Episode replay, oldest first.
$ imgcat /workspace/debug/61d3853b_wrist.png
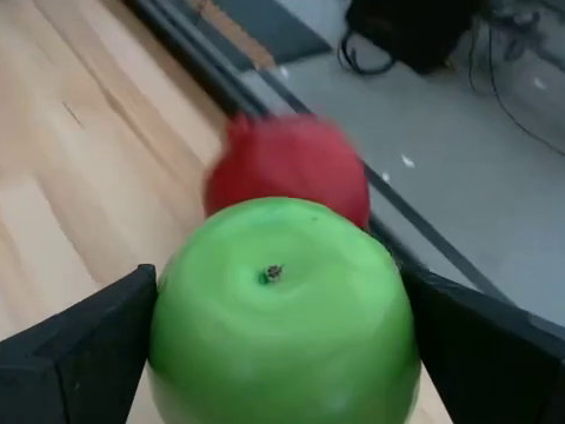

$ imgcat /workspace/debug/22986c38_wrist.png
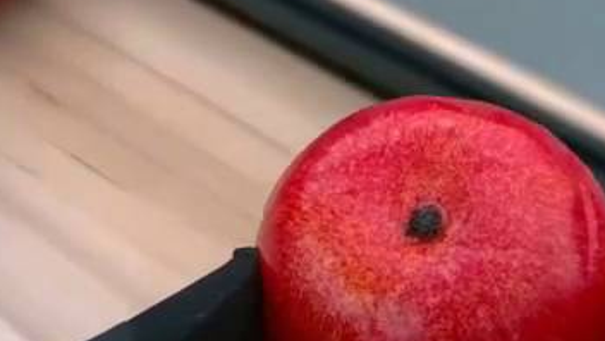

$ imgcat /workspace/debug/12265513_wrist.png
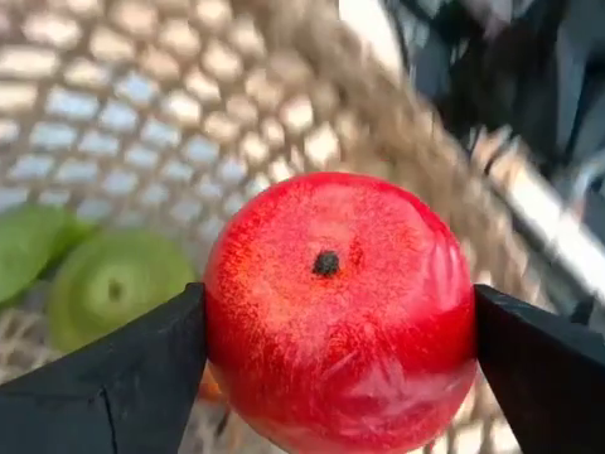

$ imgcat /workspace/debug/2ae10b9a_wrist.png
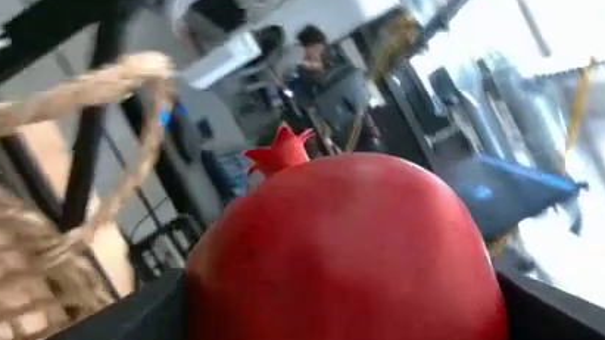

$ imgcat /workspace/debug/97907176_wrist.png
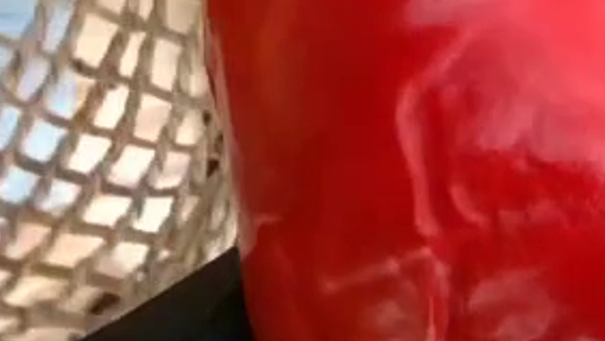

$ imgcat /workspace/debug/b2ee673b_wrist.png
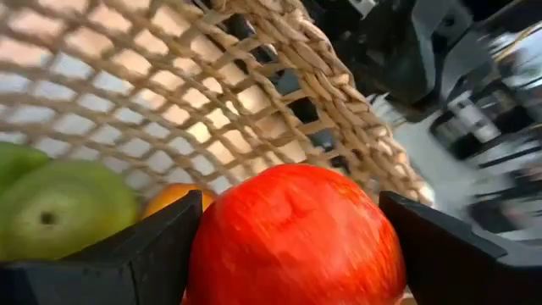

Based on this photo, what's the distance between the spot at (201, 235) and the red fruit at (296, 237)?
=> roughly 3.2 cm
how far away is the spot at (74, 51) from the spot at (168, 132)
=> roughly 8.4 cm
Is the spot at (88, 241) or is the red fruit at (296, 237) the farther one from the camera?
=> the spot at (88, 241)
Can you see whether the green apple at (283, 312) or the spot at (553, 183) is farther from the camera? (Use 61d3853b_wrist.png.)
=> the spot at (553, 183)
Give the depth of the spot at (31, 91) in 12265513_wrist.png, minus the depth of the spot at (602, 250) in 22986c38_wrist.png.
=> 10.7 cm
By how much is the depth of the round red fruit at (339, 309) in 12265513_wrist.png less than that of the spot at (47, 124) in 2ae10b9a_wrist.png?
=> 56.6 cm
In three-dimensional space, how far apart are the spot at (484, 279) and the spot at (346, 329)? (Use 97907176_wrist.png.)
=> roughly 1.6 cm
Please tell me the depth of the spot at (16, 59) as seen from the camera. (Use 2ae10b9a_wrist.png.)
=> roughly 49.1 cm
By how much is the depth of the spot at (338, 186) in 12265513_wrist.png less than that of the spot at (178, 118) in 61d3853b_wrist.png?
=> 16.0 cm
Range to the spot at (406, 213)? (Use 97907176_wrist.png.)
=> roughly 7.5 cm
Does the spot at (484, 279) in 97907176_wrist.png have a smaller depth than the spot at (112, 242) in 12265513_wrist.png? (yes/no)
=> yes
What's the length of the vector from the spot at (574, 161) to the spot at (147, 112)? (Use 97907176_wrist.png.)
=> roughly 27.7 cm
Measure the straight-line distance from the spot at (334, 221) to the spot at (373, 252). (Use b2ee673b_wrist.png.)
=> roughly 1.4 cm
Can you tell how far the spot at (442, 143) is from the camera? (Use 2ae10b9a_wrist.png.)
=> roughly 454.4 cm
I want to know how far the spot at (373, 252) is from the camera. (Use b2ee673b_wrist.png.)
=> roughly 7.7 cm
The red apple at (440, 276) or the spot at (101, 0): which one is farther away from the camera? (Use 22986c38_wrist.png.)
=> the spot at (101, 0)
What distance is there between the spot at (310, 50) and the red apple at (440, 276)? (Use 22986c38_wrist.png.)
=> roughly 14.5 cm
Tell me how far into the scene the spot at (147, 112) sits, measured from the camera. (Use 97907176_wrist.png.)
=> roughly 33.2 cm
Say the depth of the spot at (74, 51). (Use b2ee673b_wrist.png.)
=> roughly 16.6 cm
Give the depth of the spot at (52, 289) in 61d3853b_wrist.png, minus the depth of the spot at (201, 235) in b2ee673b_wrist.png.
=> 8.3 cm
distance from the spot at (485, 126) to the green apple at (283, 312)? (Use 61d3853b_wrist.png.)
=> roughly 235.9 cm
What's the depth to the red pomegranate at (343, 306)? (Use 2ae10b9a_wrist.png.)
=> roughly 8.3 cm
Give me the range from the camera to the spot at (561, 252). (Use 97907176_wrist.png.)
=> roughly 7.5 cm
